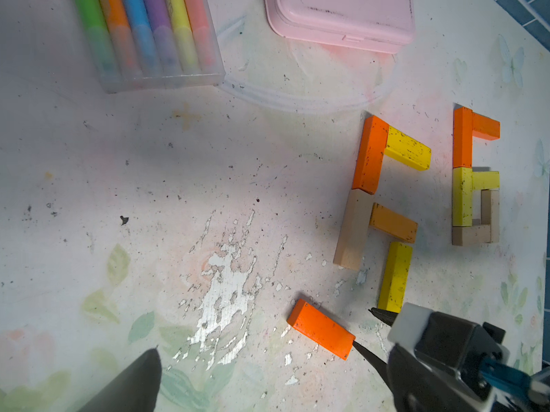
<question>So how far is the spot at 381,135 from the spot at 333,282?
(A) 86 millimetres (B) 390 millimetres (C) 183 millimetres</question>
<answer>C</answer>
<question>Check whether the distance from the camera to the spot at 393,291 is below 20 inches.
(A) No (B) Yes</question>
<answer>B</answer>
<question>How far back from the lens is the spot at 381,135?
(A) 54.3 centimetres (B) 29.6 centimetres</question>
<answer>B</answer>
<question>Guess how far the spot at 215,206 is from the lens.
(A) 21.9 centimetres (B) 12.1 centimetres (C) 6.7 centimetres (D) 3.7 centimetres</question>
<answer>A</answer>
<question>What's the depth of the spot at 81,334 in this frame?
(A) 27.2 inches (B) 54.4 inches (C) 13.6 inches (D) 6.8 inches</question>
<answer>D</answer>
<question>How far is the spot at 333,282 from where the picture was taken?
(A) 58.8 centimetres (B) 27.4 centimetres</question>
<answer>B</answer>
